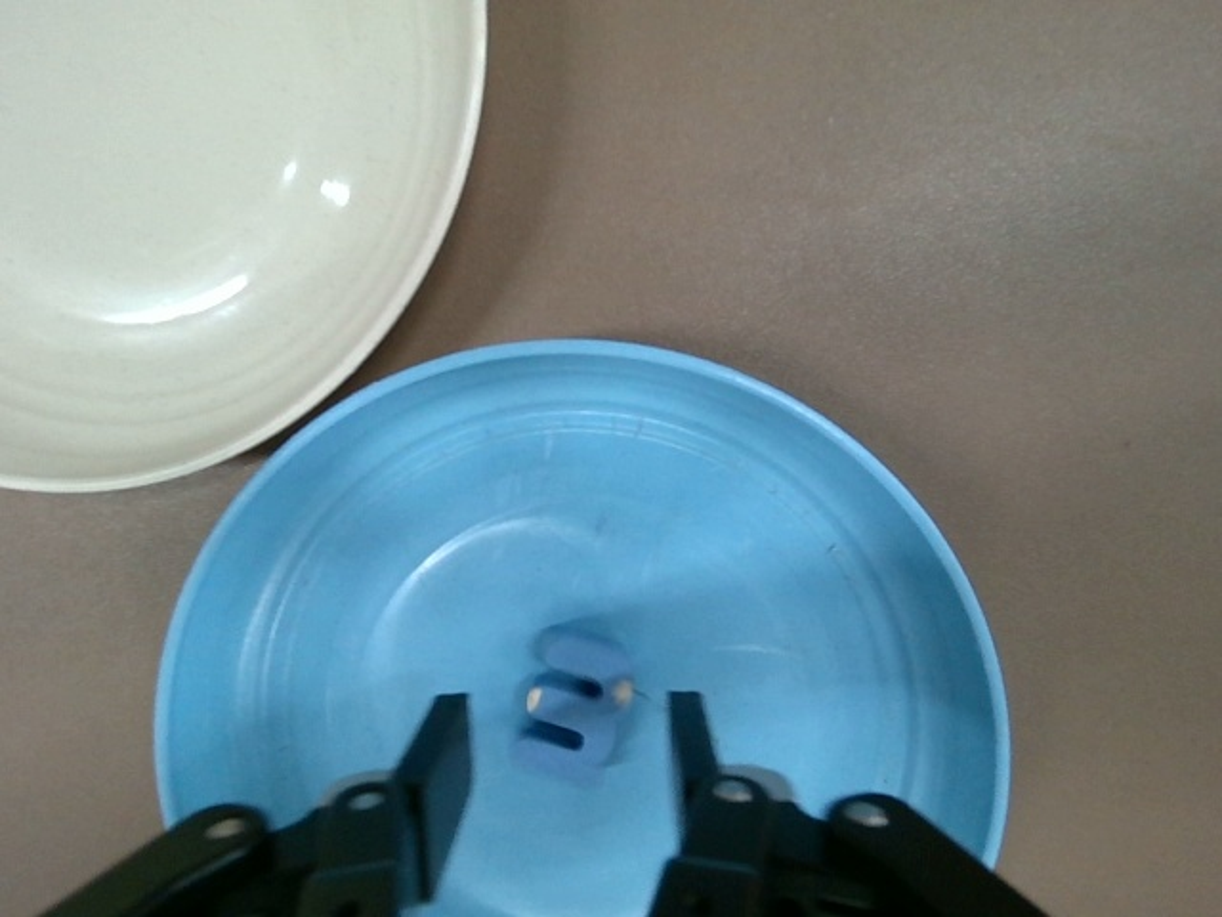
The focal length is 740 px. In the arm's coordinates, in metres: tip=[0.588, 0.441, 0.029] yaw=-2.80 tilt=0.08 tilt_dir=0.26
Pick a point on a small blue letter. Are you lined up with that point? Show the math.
Small blue letter: at (571, 698)
Spot straight below the gripper: (576, 694)
Error right in the picture ~ -0.002 m
Error up in the picture ~ -0.002 m
Picture right, in the arm's axes = (cos(yaw), sin(yaw)) = (cos(-2.80), sin(-2.80)) = (-0.942, -0.335)
Picture up, in the arm's axes = (-sin(yaw), cos(yaw)) = (0.335, -0.942)
Move = error right * picture right + error up * picture up = -0.002 * (-0.942, -0.335) + (-0.002) * (0.335, -0.942) = (0.001, 0.003) m
New position = tip + move = (0.588, 0.441) + (0.001, 0.003) = (0.589, 0.444) m
Distance to move = sqrt(0.001**2 + 0.003**2) = 0.003 m
Lined up (within 0.02 m)? 0.003 < 0.02, so yes
